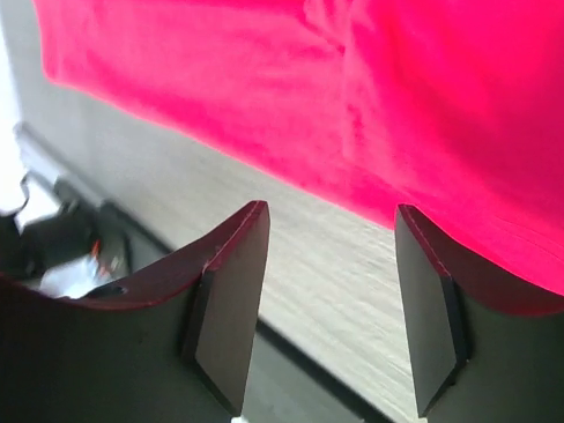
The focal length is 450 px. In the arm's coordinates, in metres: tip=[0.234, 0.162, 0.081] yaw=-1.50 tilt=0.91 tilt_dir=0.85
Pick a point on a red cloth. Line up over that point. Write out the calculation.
Red cloth: at (476, 51)
Where the gripper would land: (431, 168)
Offset right in the image ≈ 0.017 m
Offset up in the image ≈ 0.050 m
Image right, in the arm's axes = (cos(yaw), sin(yaw)) = (cos(-1.50), sin(-1.50)) = (0.071, -0.997)
Image up, in the arm's axes = (-sin(yaw), cos(yaw)) = (0.997, 0.071)
Move = offset right * image right + offset up * image up = 0.017 * (0.071, -0.997) + 0.050 * (0.997, 0.071) = (0.051, -0.013) m
Target = tip + move = (0.234, 0.162) + (0.051, -0.013) = (0.285, 0.149) m
Distance to move = sqrt(0.051^2 + (-0.013)^2) = 0.053 m
Lined up already (within 0.02 m)? 0.053 >= 0.02, so no
